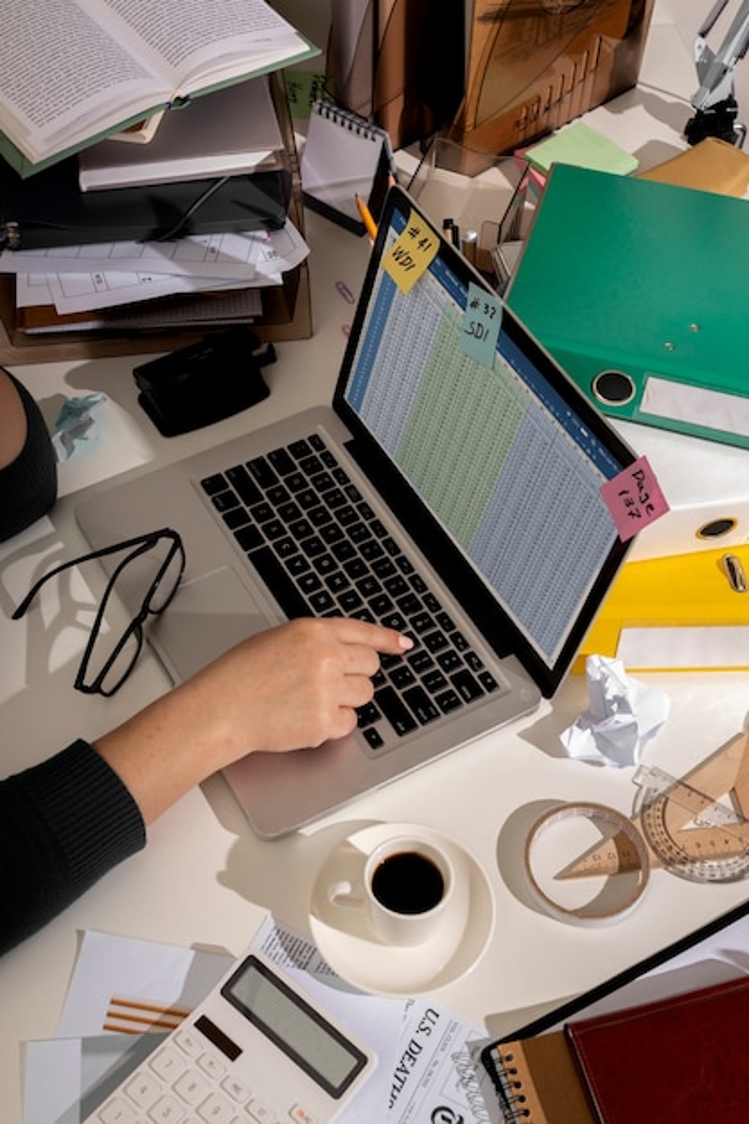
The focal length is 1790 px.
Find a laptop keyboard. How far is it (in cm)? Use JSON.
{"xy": [349, 577], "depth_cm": 127.8}
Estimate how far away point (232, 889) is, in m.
1.167
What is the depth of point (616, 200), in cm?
136.9
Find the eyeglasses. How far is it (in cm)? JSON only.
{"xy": [135, 577], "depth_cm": 129.3}
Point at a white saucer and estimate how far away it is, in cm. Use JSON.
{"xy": [385, 957], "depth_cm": 113.3}
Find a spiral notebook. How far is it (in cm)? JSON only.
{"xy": [343, 166], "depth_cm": 151.0}
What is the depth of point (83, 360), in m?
1.445
